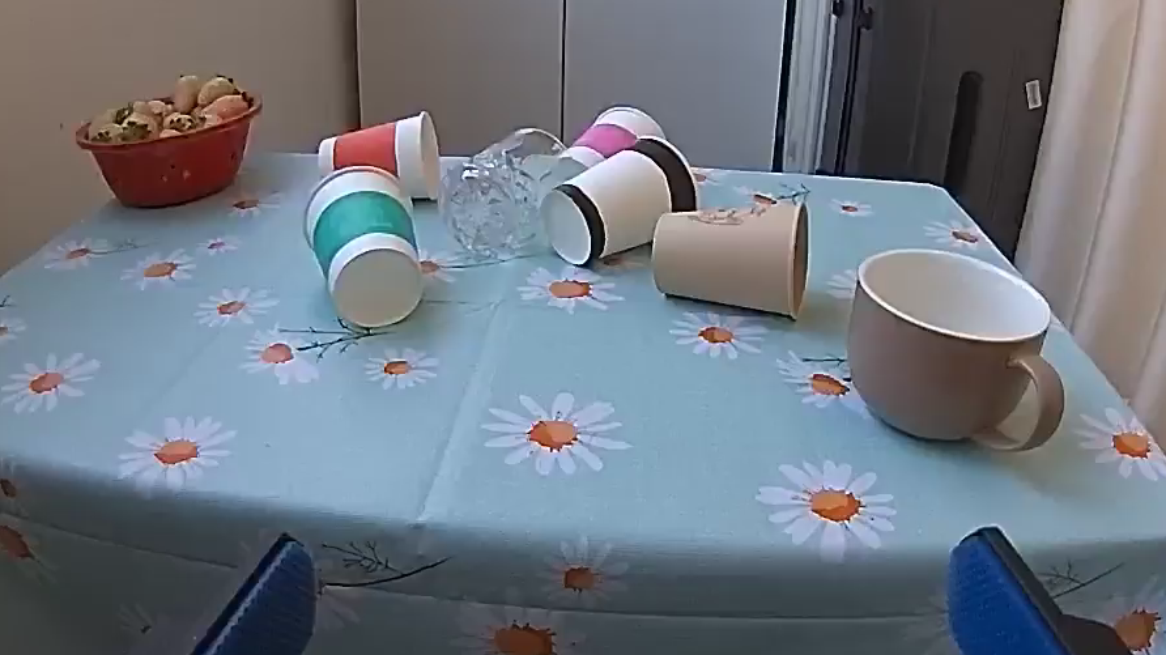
The taupe mug at (950, 364) and the tan cup at (731, 255) sit about 0.165 metres from each other.
At its longest, the black-banded cup at (617, 203) measures roughly 0.110 metres.
From the image, the width of the black-banded cup at (617, 203) is estimated at 0.065 metres.
Seen from the camera, of the daisy tablecloth at (375, 449) and the tan cup at (731, 255) the further one is the tan cup.
From the lens, the black-banded cup at (617, 203) is about 0.535 metres away.
A straight line from the teal-banded cup at (365, 246) to the daisy tablecloth at (375, 449) would be 0.132 metres long.
